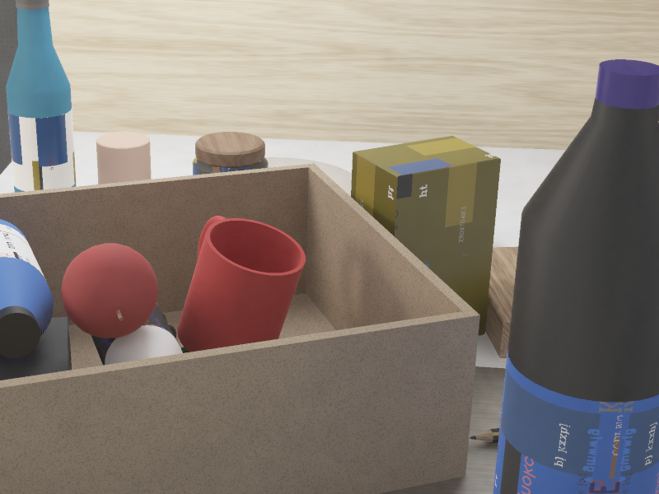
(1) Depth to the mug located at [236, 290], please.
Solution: ~813 mm
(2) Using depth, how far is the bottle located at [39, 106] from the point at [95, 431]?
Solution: ~512 mm
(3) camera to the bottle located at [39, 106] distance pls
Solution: ~1102 mm
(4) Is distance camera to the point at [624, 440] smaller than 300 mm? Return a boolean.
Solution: false
